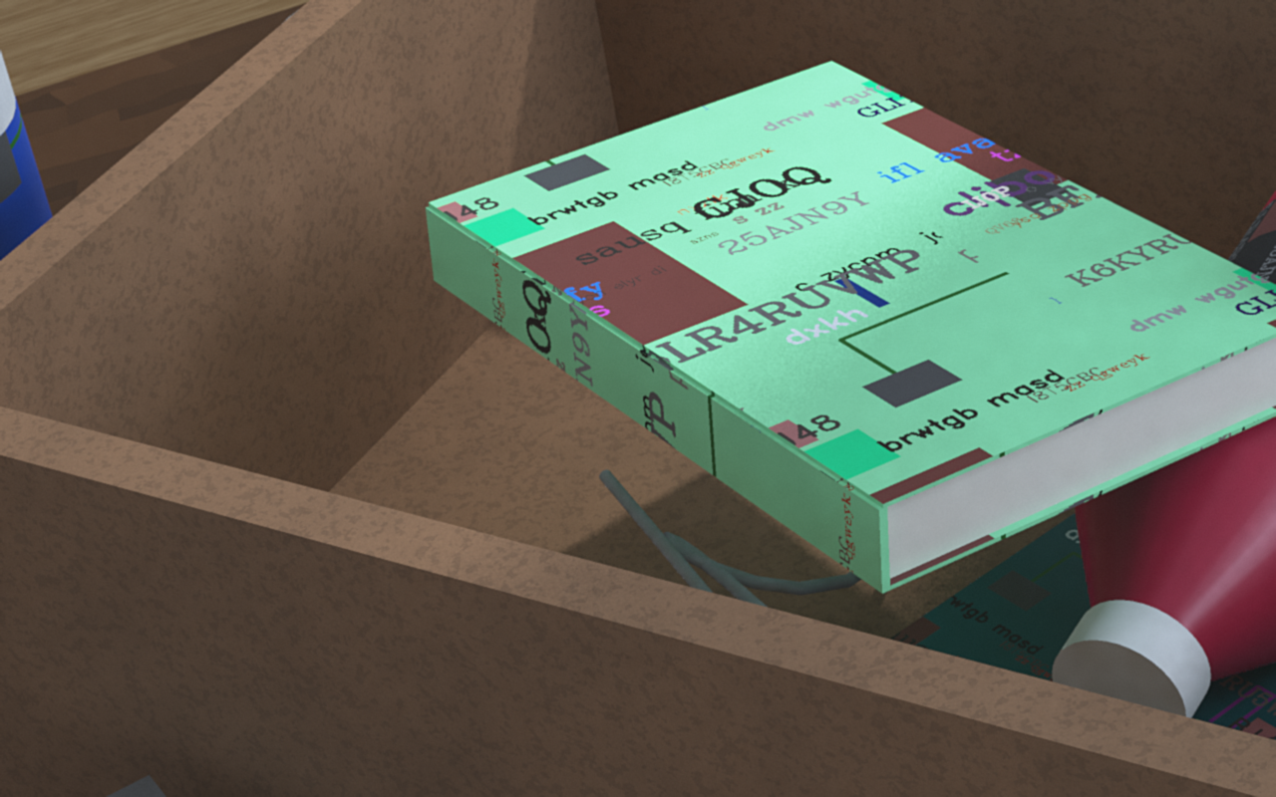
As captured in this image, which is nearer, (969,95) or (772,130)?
(772,130)

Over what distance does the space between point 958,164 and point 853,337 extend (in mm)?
84

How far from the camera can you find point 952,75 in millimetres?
843

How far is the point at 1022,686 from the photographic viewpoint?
0.553 metres

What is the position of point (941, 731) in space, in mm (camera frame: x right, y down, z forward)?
(54, 59, 554)

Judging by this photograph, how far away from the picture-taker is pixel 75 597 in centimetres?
67.6

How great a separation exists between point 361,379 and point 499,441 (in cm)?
4.0

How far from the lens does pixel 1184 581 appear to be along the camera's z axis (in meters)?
0.652

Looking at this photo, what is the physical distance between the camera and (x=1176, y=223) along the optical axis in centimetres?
83.3

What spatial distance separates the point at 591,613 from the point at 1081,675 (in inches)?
4.76

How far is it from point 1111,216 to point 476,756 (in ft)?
0.628

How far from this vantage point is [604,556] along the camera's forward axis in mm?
790

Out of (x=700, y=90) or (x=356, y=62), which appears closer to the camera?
(x=356, y=62)

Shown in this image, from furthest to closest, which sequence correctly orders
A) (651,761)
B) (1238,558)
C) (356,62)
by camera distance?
(356,62) > (1238,558) > (651,761)

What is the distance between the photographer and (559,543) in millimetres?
797

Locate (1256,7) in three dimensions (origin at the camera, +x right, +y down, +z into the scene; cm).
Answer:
(15.4, -9.7, 78.0)

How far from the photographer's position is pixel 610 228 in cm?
71.3
